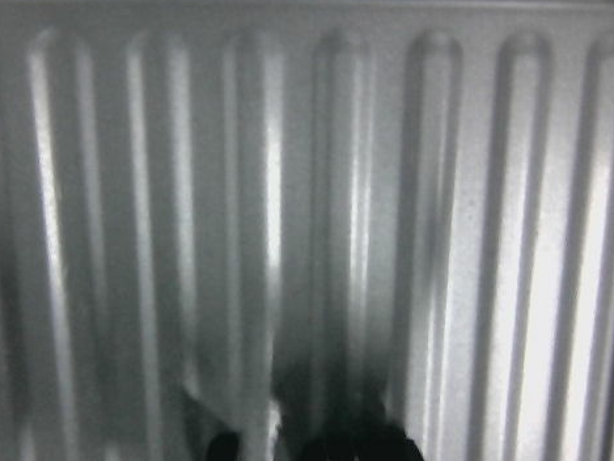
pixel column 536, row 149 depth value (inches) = 5.7
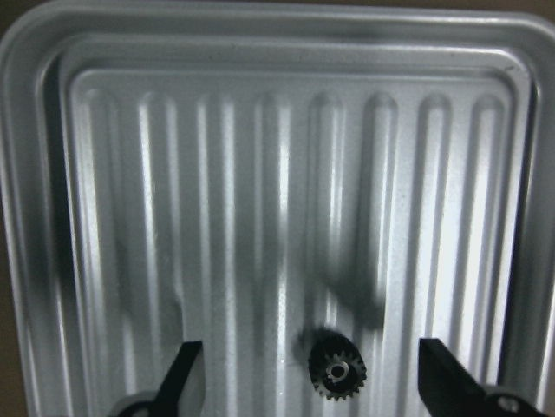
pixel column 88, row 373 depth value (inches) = 6.3
